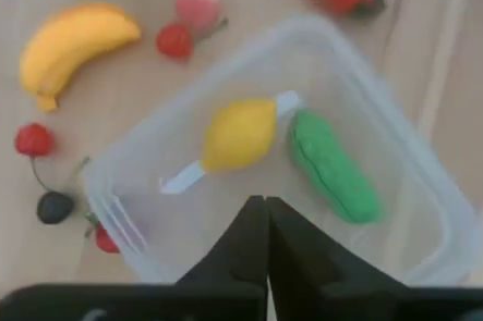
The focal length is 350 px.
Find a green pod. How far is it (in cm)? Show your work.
Pixel: (333, 170)
Opposite edges: (294, 117), (369, 222)
Span in pixels = sqrt((369 - 294)**2 + (222 - 117)**2) = 129 px
Real span ~ 8.6 cm
Depth = focal length * real span / span in pixels = 350 * 8.6 / 129 = 23.3 cm
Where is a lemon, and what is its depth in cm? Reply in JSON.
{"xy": [238, 133], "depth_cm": 22.0}
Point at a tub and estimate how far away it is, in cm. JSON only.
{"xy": [447, 224], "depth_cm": 25.3}
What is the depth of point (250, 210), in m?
0.092
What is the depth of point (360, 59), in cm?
25.6
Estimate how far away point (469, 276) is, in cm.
25.3
